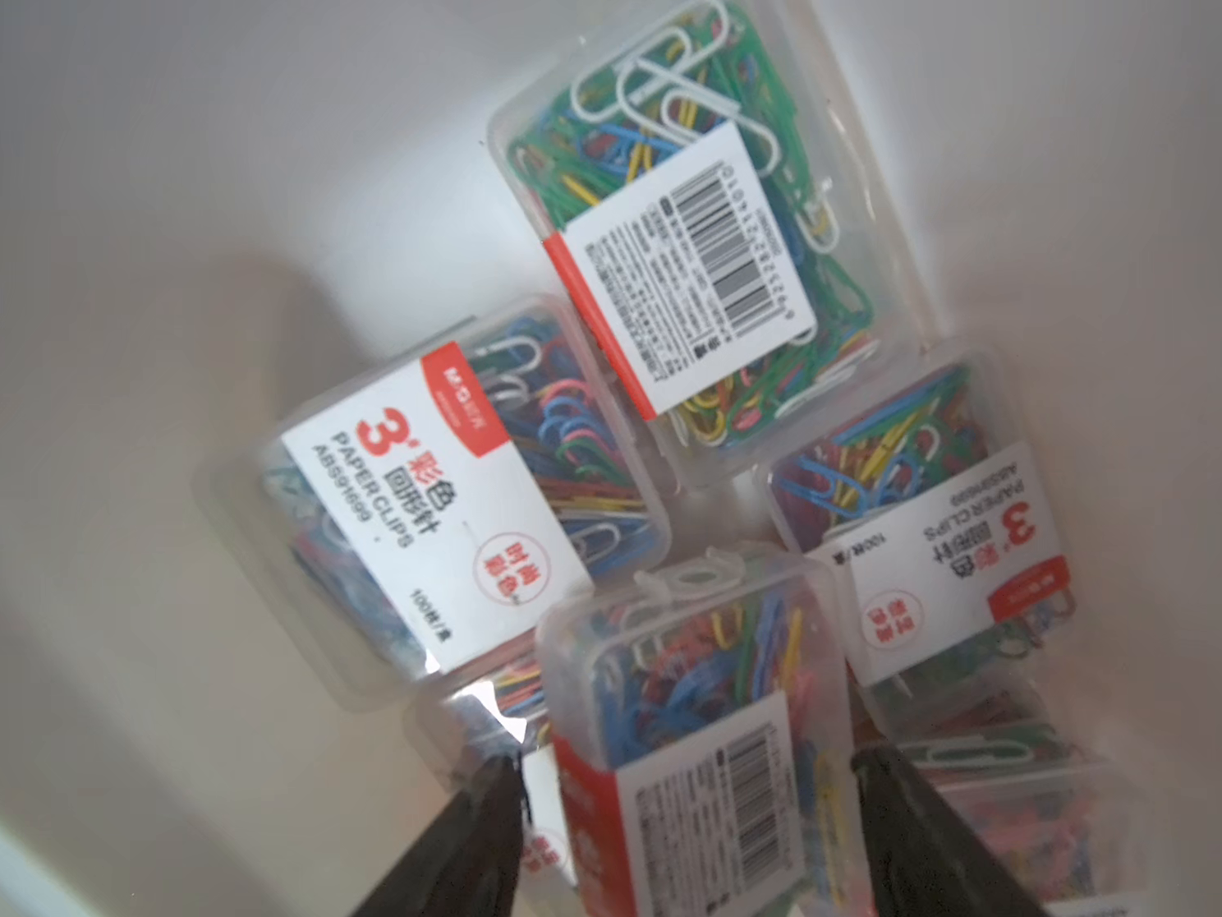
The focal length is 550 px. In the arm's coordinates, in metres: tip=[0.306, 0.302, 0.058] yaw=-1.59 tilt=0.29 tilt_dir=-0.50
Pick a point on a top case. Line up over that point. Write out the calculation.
Top case: at (705, 682)
Where the gripper would land: (690, 800)
Offset right in the image ≈ 0.002 m
Offset up in the image ≈ 0.022 m
Image right, in the arm's axes = (cos(yaw), sin(yaw)) = (cos(-1.59), sin(-1.59)) = (-0.019, -1.000)
Image up, in the arm's axes = (-sin(yaw), cos(yaw)) = (1.000, -0.019)
Move = offset right · image right + offset up · image up = 0.002 · (-0.019, -1.000) + 0.022 · (1.000, -0.019) = (0.022, -0.002) m
Target = tip + move = (0.306, 0.302) + (0.022, -0.002) = (0.328, 0.300) m
Length of the move = √(0.022² + (-0.002)²) = 0.022 m
Lined up before moving (within 0.02 m)? 0.022 ≥ 0.02, so no
